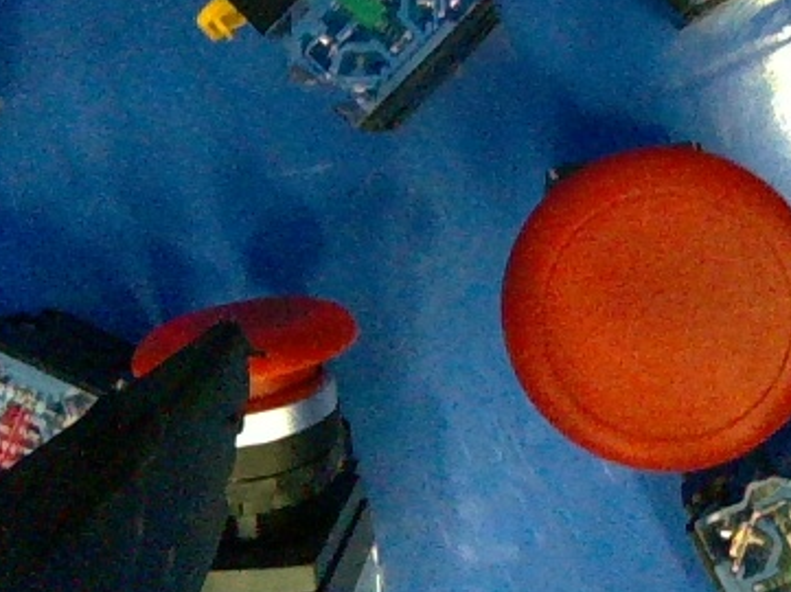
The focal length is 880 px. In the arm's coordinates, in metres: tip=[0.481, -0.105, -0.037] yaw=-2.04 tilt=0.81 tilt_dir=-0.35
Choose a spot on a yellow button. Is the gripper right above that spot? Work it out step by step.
Yellow button: at (218, 18)
Spot straight below the gripper: (601, 357)
Error right in the image ≈ -0.067 m
Error up in the image ≈ 0.060 m
Image right, in the arm's axes = (cos(yaw), sin(yaw)) = (cos(-2.04), sin(-2.04)) = (-0.452, -0.892)
Image up, in the arm's axes = (-sin(yaw), cos(yaw)) = (0.892, -0.452)
Move = error right × image right + error up × image up = -0.067 × (-0.452, -0.892) + 0.060 × (0.892, -0.452) = (0.084, 0.033) m
Goal = tip + move = (0.481, -0.105) + (0.084, 0.033) = (0.565, -0.072) m
Length of the move = √(0.084² + 0.033²) = 0.090 m
Lined up (within 0.02 m)? 0.090 ≥ 0.02, so no
